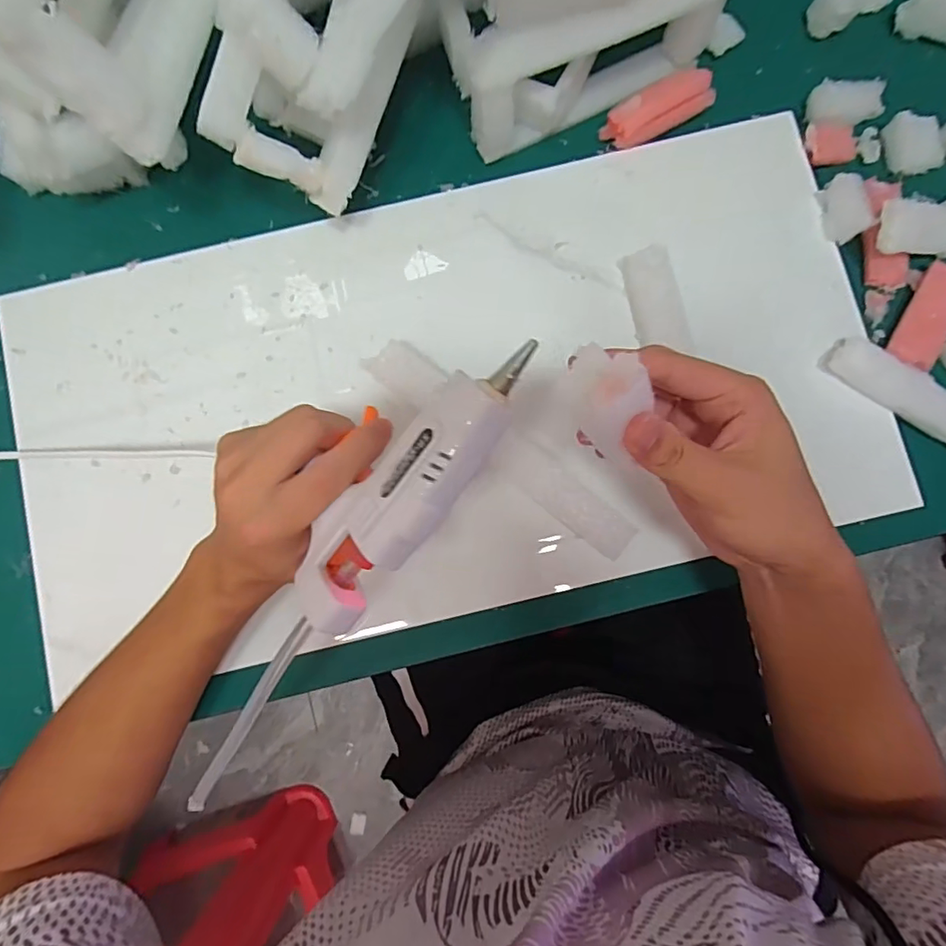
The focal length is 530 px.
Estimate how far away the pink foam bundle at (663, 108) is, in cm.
39.2
